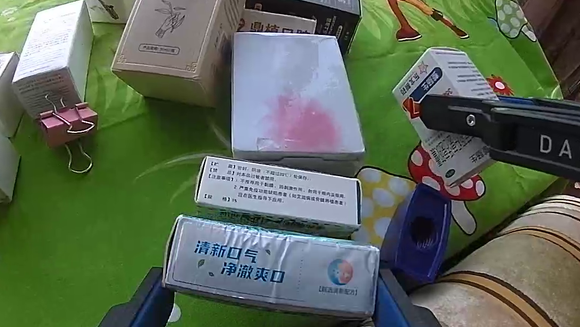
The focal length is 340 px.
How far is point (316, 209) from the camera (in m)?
0.145
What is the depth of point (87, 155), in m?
0.177
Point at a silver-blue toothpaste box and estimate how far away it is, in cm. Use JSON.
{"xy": [270, 270], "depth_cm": 10.4}
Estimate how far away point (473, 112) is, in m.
0.128
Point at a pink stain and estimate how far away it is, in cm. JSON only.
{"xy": [294, 103], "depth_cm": 16.9}
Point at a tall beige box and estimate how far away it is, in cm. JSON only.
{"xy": [183, 18], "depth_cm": 15.5}
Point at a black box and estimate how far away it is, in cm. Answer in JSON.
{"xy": [308, 2], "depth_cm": 20.9}
